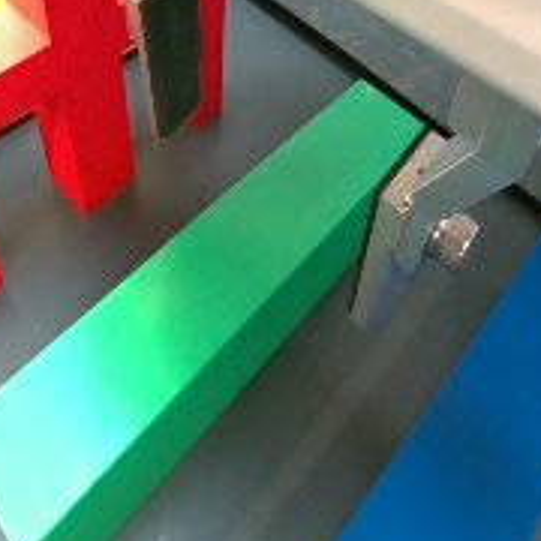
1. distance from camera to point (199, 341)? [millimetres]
Approximately 147 mm
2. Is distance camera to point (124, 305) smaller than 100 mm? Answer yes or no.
No
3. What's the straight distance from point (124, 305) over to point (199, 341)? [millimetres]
Approximately 27 mm
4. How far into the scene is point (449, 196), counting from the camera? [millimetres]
Approximately 107 mm
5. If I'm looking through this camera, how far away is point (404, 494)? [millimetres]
Approximately 132 mm
